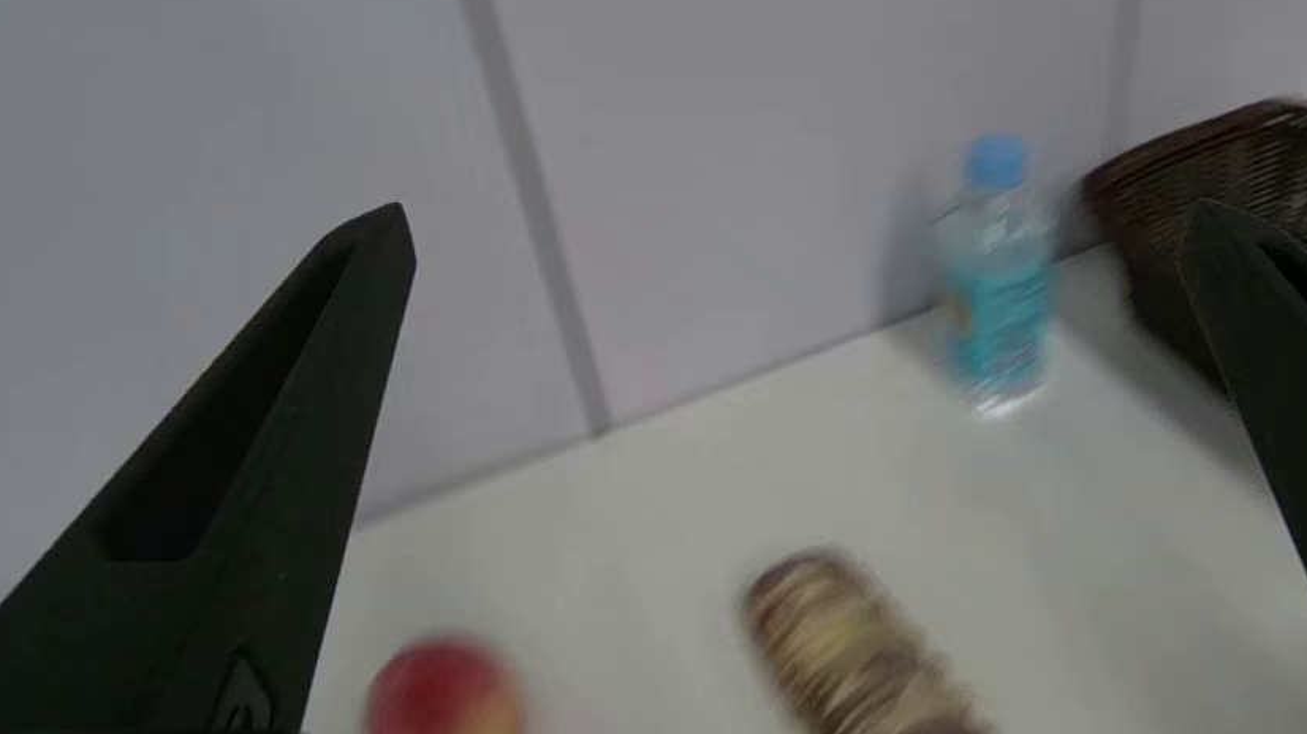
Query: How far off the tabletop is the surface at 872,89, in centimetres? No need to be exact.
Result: 18
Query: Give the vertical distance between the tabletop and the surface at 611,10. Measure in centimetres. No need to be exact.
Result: 28
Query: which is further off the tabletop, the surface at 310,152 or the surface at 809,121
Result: surface at 310,152
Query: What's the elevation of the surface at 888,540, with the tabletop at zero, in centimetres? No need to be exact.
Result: 0
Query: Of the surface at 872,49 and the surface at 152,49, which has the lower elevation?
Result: surface at 872,49
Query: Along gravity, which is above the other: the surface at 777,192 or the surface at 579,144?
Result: surface at 579,144
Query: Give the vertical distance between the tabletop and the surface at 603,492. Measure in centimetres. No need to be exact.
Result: 0
